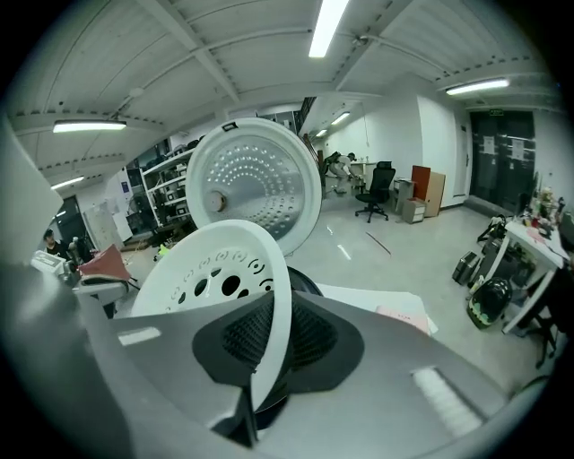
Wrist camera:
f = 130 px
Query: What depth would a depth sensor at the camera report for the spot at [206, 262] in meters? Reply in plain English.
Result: Its depth is about 0.16 meters.
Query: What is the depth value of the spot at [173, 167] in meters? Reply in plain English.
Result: Close to 2.61 meters.
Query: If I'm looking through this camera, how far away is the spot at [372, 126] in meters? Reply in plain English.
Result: Around 2.73 meters.
